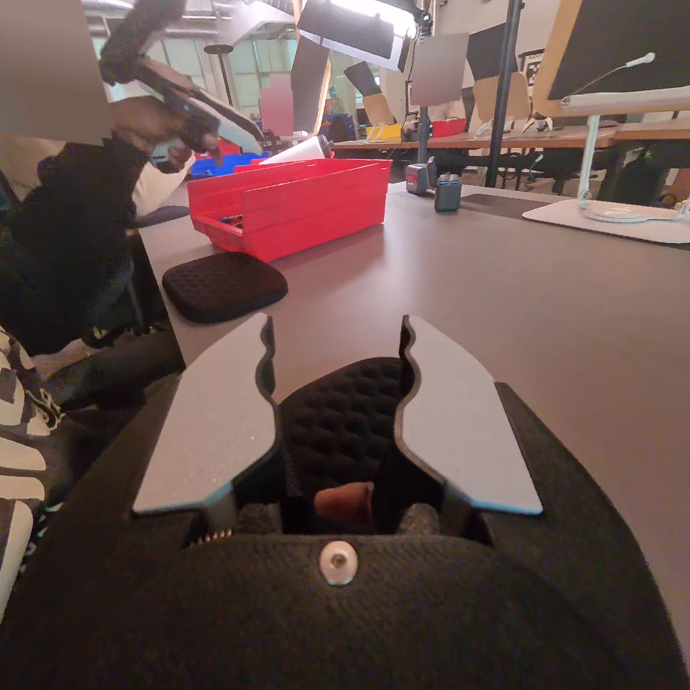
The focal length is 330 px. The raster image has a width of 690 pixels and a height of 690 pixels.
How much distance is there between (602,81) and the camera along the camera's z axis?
449 millimetres

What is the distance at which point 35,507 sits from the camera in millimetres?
172

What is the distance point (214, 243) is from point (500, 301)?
48.3 centimetres

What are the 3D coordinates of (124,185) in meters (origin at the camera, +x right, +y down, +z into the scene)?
(-0.268, -0.195, 0.389)

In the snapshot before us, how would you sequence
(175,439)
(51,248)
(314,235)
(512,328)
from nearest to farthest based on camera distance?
1. (175,439)
2. (512,328)
3. (51,248)
4. (314,235)

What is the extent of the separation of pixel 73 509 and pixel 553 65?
29.10 inches

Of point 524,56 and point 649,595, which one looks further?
point 524,56

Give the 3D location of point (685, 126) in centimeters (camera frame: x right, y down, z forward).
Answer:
(134.3, -86.5, 129.1)

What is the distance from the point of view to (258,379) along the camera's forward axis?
92 millimetres

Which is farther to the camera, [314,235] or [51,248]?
[314,235]

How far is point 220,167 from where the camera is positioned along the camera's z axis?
50.18 inches

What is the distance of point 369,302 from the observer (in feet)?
1.168

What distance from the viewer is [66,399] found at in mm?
361

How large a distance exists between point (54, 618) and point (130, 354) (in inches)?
16.96

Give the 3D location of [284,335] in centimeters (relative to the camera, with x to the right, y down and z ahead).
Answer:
(-5.9, -1.0, 31.6)

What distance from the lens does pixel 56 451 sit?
207 mm

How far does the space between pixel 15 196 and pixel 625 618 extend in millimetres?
681

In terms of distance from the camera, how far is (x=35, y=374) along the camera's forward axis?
25.1cm

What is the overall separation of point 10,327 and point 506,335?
19.45 inches

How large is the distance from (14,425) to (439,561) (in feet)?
0.871

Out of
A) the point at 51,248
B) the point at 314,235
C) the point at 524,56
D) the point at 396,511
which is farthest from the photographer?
the point at 524,56

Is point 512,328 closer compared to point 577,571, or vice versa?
point 577,571

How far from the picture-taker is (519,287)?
358 mm
